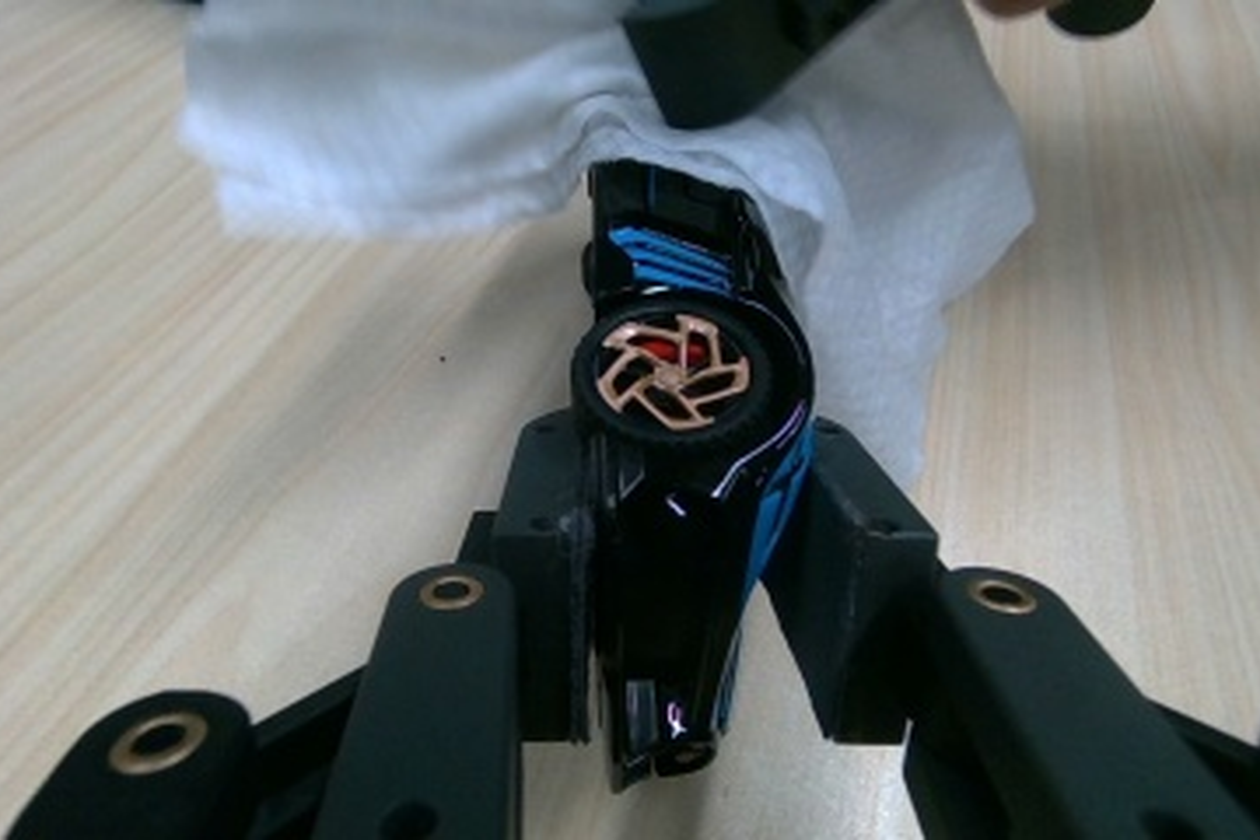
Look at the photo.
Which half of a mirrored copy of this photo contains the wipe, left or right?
right
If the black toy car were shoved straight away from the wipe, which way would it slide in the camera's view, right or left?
right
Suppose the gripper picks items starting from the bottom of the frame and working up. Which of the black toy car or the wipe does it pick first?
the black toy car
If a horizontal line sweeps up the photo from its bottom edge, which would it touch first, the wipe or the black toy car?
the black toy car
